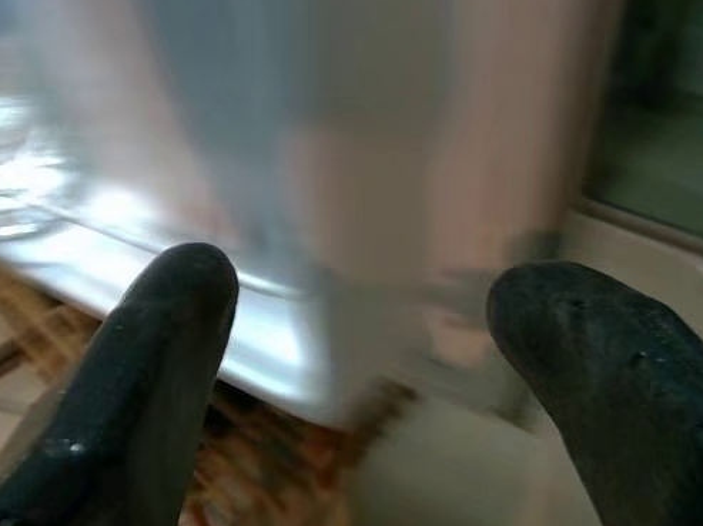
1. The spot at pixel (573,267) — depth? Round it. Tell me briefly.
9 cm from the camera.
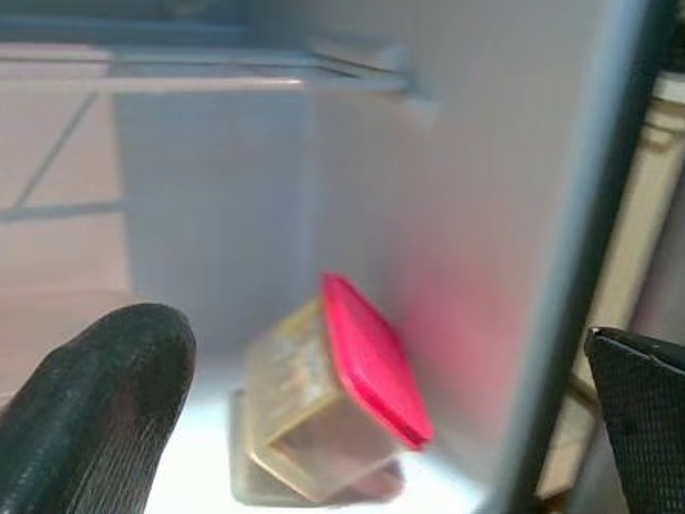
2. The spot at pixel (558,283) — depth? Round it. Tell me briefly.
25 cm from the camera.
